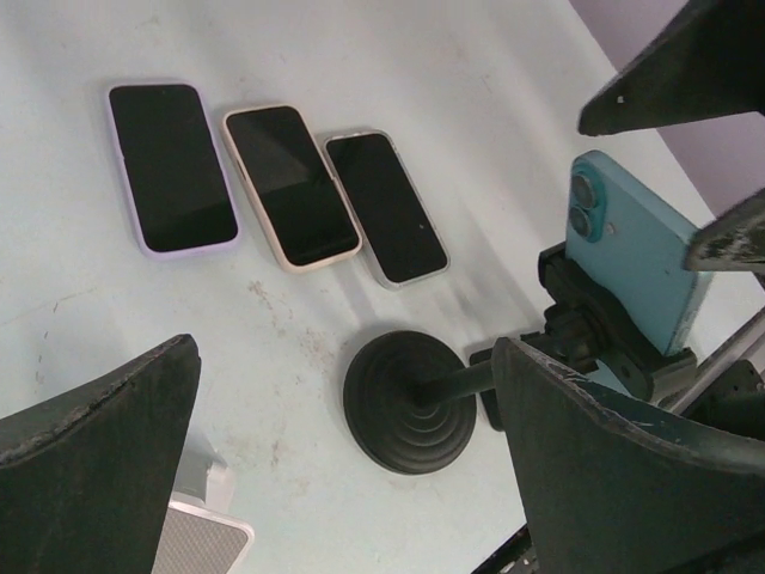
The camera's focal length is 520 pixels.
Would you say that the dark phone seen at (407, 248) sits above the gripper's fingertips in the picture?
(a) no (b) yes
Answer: b
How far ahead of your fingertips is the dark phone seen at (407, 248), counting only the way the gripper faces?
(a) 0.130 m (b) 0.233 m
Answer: b
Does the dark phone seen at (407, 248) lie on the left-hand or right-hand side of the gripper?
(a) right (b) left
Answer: a
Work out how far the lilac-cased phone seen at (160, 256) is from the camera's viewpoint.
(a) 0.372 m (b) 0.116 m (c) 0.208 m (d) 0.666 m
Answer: a
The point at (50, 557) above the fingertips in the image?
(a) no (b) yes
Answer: a
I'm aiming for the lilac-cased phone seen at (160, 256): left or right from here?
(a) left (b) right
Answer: a
